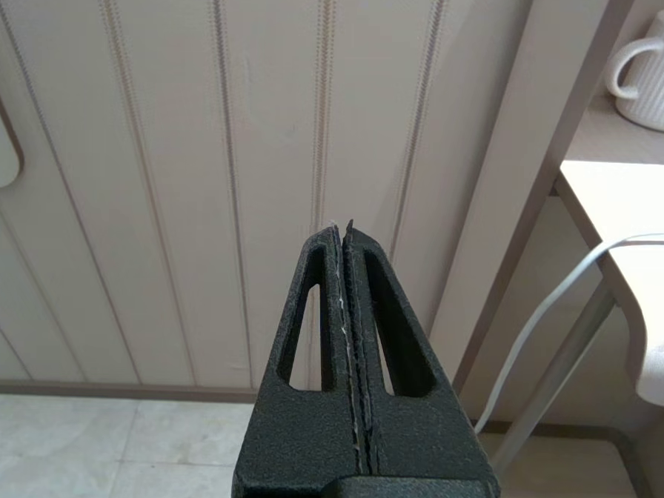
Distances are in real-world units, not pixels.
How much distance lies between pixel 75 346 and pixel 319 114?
613 millimetres

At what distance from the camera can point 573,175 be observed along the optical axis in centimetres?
43.1

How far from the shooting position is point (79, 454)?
2.697 ft

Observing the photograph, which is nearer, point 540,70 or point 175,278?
point 540,70

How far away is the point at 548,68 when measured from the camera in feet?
1.42

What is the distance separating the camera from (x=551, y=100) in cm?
42.2

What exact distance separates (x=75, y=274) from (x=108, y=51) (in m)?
0.36

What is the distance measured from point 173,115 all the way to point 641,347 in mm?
517

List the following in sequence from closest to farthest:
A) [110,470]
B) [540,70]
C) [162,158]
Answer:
[540,70]
[162,158]
[110,470]

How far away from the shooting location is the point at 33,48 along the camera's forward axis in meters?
0.51

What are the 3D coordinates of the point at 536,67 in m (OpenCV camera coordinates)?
(0.189, -0.169, 0.463)

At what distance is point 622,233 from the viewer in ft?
1.22

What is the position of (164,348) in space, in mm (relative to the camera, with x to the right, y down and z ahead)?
(-307, 183, 845)

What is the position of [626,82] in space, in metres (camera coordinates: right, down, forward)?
(0.292, -0.165, 0.498)

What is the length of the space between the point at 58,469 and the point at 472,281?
0.77 meters

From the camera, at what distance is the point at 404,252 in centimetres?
72.5

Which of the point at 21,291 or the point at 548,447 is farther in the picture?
the point at 548,447

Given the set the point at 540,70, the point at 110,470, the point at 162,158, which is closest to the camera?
the point at 540,70

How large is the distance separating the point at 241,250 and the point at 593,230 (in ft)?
1.55

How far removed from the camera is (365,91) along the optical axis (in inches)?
22.34

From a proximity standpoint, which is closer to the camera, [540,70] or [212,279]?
[540,70]

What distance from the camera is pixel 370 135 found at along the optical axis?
0.60 metres

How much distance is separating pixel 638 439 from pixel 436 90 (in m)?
0.87
